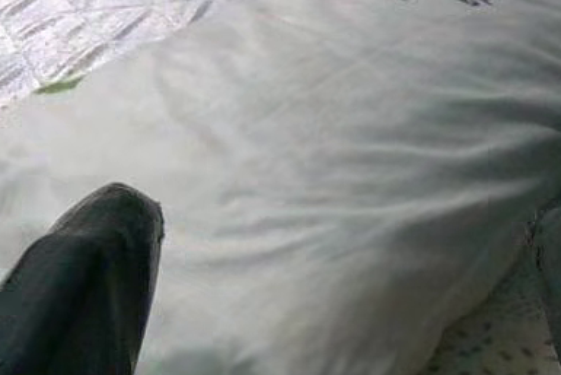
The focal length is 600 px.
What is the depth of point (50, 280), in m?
0.068
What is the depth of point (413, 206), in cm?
30.9
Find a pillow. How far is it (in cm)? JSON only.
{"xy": [351, 143], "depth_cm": 32.4}
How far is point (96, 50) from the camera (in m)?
0.683
